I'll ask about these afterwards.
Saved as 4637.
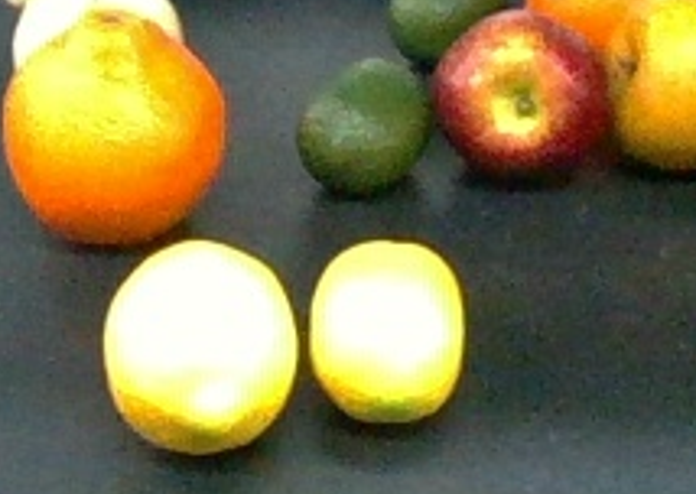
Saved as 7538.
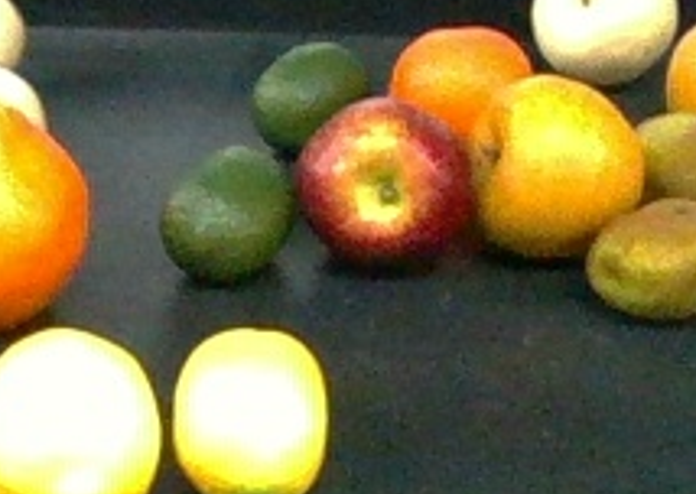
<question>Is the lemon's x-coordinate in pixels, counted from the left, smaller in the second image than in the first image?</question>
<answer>yes</answer>
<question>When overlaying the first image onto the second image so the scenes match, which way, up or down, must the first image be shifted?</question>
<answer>down</answer>
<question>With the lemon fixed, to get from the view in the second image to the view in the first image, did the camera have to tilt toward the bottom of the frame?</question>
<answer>yes</answer>
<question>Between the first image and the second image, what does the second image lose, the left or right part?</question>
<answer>left</answer>
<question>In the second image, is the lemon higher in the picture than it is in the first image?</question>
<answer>no</answer>
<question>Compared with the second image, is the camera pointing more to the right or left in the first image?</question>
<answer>left</answer>
